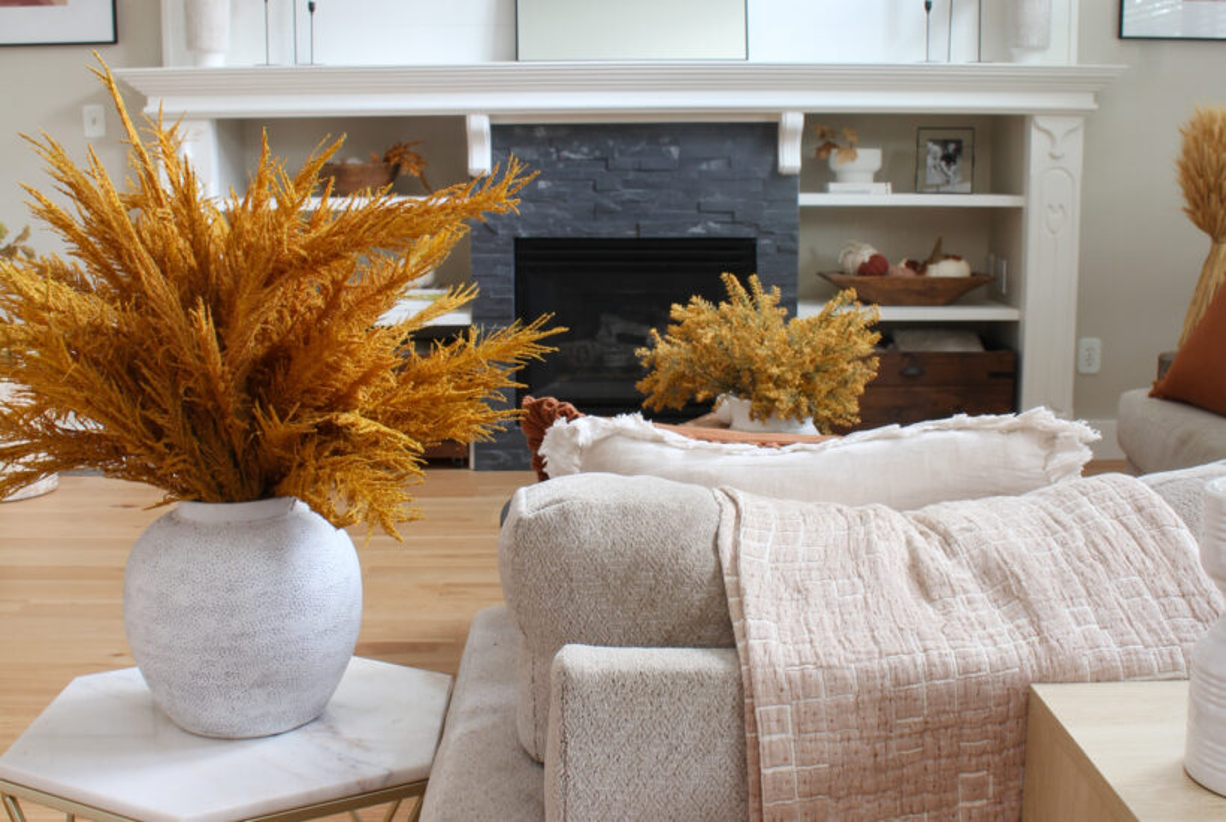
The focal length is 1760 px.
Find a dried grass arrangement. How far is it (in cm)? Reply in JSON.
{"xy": [764, 354], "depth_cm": 321.2}
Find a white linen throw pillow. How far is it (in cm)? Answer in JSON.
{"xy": [841, 458], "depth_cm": 236.0}
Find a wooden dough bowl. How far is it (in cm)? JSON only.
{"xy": [909, 287], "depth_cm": 476.0}
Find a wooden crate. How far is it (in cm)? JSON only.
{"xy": [938, 386], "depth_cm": 479.5}
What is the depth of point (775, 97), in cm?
459.9
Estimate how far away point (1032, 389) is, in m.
4.788
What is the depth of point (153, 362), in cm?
219.9
